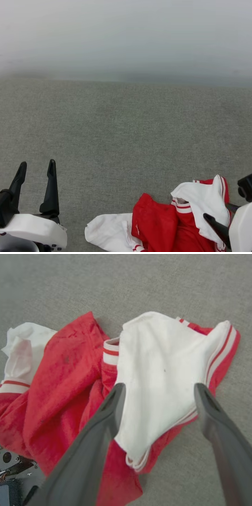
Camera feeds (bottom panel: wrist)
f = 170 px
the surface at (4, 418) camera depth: 16.1 cm
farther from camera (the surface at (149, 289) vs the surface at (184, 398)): the surface at (149, 289)
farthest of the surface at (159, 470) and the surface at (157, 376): the surface at (159, 470)
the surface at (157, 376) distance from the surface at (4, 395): 14.0 cm
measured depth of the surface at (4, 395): 17.1 cm
